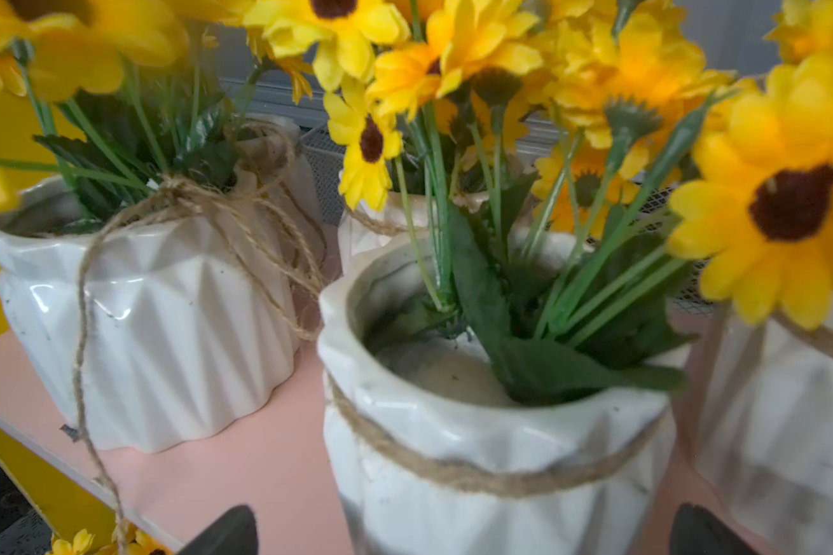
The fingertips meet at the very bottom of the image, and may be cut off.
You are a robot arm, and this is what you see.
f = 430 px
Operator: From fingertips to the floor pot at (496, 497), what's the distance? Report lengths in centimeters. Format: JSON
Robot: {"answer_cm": 2.2}
